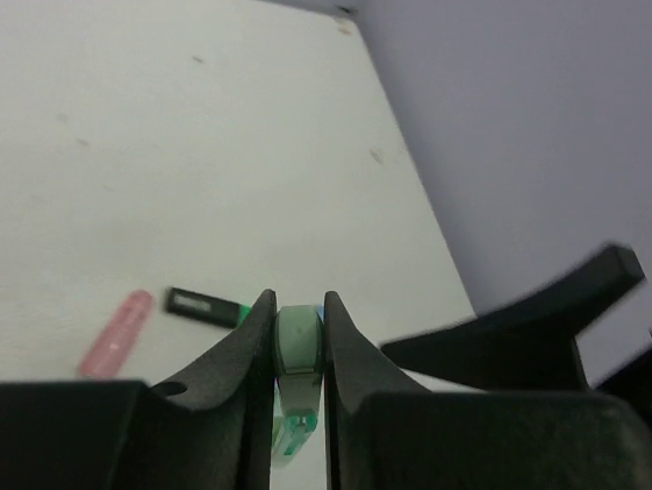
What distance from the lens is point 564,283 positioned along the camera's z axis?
198mm

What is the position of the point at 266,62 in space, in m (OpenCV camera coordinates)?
(-0.081, -0.249, 0.619)

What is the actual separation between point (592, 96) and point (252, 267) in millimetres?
530

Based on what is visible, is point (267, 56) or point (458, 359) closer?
point (458, 359)

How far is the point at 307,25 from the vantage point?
28.03 inches

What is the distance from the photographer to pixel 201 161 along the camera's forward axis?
495mm

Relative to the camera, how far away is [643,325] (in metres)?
0.649

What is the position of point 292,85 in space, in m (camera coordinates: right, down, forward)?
(-0.048, -0.225, 0.640)

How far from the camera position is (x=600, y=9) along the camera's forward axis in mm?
611

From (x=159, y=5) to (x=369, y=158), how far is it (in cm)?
35.0

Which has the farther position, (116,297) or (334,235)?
(334,235)

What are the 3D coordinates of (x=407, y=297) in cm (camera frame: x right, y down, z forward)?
(11.9, 7.6, 66.4)

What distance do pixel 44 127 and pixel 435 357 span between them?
382 millimetres

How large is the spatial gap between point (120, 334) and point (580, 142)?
2.131ft

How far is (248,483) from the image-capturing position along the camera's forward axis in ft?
0.241

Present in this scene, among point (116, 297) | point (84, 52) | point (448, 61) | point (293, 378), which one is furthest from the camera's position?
point (448, 61)

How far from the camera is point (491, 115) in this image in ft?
2.398

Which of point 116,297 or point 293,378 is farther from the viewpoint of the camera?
point 116,297

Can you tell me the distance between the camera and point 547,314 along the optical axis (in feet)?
0.637

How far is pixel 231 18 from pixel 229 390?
0.628 m

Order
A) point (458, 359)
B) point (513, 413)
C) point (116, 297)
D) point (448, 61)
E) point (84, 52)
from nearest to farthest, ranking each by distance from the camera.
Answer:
1. point (513, 413)
2. point (458, 359)
3. point (116, 297)
4. point (84, 52)
5. point (448, 61)

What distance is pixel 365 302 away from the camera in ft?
1.968

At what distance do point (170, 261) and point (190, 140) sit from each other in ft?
0.469
